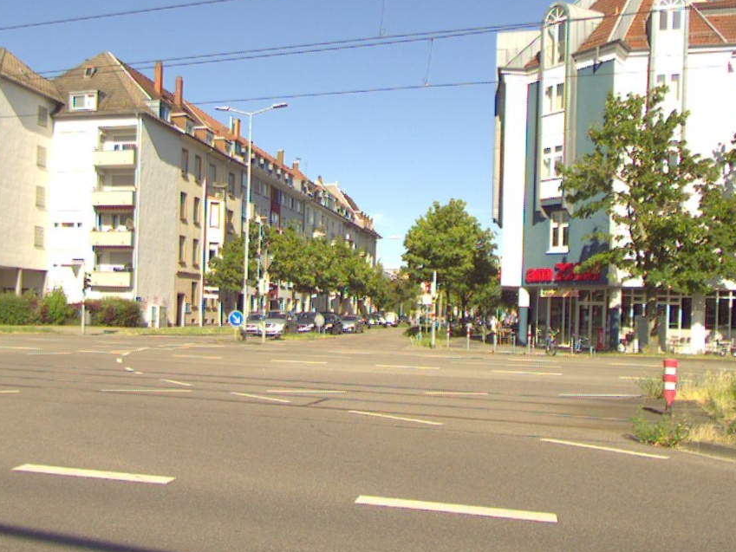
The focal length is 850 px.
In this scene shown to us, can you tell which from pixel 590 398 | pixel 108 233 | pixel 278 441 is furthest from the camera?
pixel 108 233

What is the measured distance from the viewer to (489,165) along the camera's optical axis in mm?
48331

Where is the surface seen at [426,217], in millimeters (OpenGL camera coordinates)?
(3874, 3956, -61248)

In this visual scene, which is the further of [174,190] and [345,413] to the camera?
[174,190]

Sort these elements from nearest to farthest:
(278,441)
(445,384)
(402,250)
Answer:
(278,441), (445,384), (402,250)

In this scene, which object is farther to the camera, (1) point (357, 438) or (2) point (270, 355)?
(2) point (270, 355)

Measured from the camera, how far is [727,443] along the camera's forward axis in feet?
30.6

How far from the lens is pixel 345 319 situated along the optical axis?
7064 centimetres

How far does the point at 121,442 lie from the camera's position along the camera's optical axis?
26.8 ft

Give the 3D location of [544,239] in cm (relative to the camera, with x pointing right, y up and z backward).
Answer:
(876, 172, -4484)

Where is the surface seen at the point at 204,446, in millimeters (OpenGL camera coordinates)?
(-1609, -1603, -8175)

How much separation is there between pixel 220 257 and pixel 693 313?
103 feet

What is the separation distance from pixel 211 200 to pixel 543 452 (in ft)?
208

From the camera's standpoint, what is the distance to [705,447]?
950 cm

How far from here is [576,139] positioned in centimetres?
4331

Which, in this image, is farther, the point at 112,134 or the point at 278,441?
the point at 112,134

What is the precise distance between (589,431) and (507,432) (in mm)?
1133

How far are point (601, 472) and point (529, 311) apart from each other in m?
49.1

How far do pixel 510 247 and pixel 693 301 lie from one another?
8.93 meters

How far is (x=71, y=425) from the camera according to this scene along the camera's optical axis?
8964mm

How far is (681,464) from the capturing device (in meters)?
8.25

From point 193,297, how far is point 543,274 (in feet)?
106

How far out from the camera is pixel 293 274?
3133 inches
